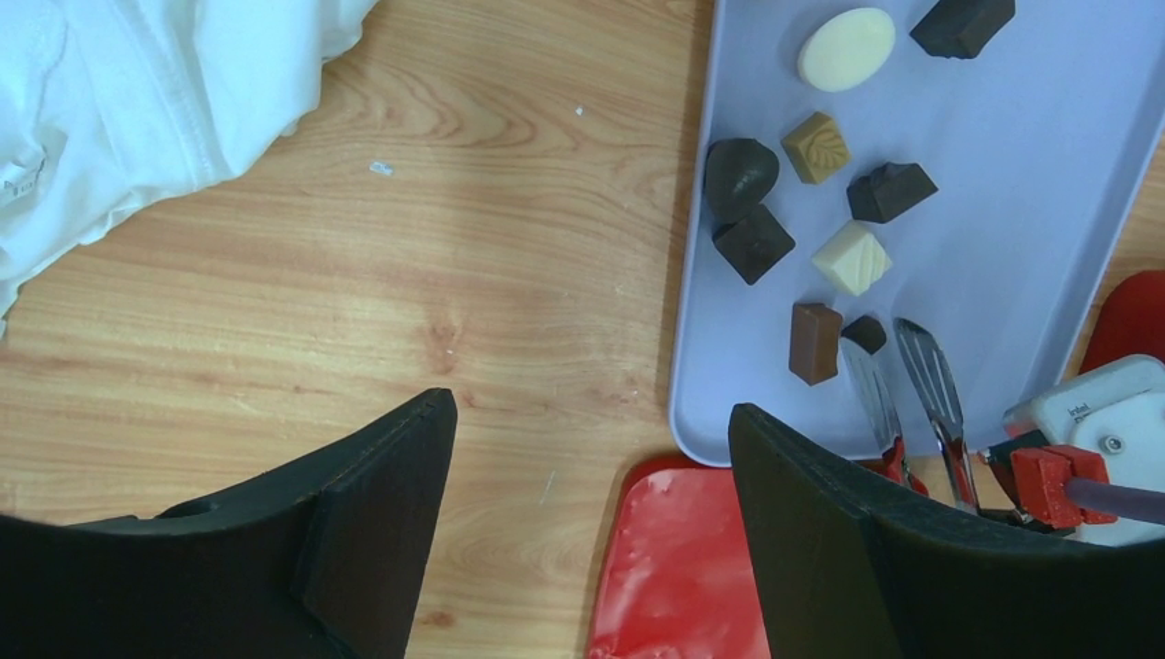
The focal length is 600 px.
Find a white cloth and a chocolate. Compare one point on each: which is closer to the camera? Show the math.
White cloth: at (155, 88), depth ≈ 16.5 cm
Chocolate: at (896, 186), depth ≈ 24.7 cm
Comparison: 16.5 < 24.7
Closer: white cloth
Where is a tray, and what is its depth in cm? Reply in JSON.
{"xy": [1029, 122], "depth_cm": 27.2}
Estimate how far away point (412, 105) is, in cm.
22.9
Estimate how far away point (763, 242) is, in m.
0.251
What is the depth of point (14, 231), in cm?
19.1
